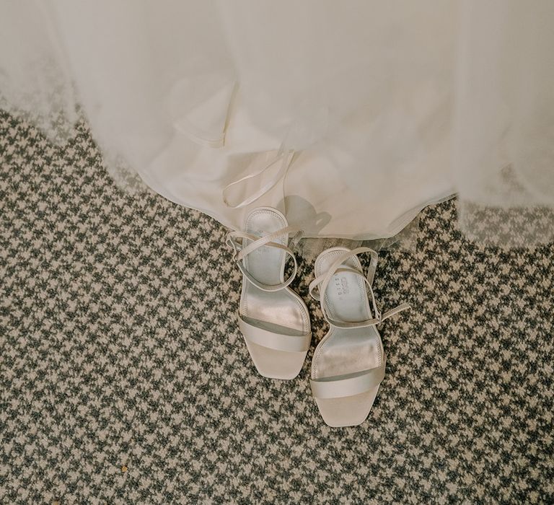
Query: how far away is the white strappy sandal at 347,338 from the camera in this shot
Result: 0.917 m or so.
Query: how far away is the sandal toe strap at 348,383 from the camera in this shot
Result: 0.888 m or so.
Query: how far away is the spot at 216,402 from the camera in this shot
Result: 0.935 m or so.
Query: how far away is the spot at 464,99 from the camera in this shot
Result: 0.618 m or so.
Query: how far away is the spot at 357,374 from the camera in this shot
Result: 0.901 m or so.
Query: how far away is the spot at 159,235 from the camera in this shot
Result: 0.968 m or so.
